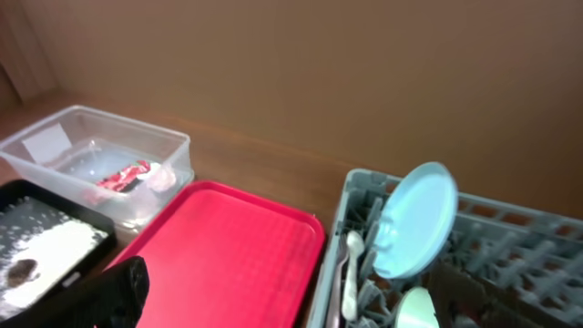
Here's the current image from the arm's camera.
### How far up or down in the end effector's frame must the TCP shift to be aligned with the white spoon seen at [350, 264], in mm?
264 mm down.

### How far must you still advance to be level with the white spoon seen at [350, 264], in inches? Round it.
About 11 in.

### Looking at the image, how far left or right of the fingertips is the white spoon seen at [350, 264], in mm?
95 mm right.

